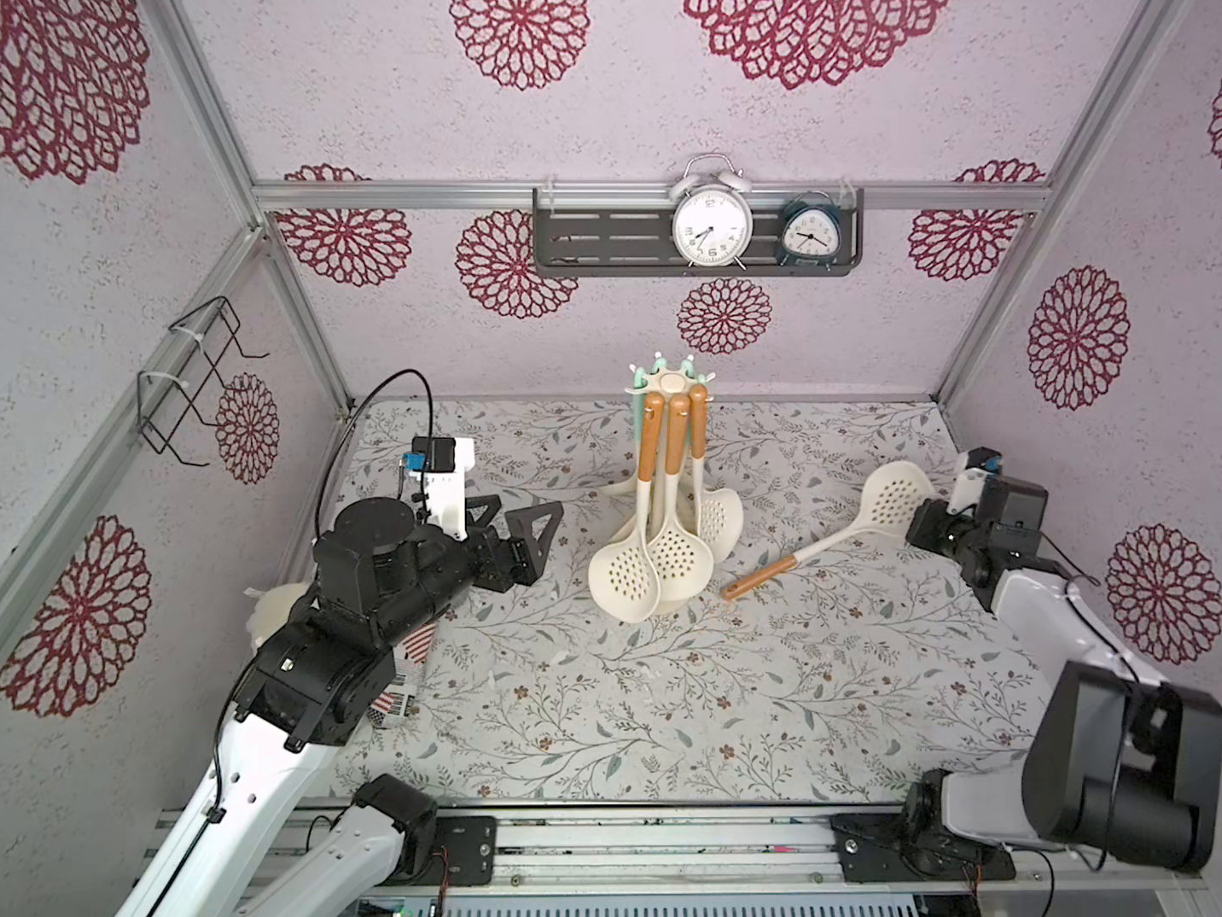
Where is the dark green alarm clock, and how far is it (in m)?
(812, 234), 0.913 m
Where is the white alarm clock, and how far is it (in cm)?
(713, 220), 88.9 cm
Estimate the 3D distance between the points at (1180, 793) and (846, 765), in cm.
43.6
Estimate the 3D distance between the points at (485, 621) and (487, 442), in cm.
35.8
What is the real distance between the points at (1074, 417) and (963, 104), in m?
0.478
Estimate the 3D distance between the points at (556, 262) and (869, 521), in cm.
64.5
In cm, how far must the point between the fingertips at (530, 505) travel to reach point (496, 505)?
4.3
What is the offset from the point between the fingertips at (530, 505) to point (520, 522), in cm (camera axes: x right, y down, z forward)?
0.4, 0.9, -9.8
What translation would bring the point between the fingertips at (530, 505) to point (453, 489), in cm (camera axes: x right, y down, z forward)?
-5.5, -2.0, -9.3
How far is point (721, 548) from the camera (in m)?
0.933
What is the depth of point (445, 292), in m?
1.095
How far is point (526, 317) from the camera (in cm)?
113.5
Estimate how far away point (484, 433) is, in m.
1.188
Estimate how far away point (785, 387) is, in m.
1.275
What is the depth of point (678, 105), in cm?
86.8
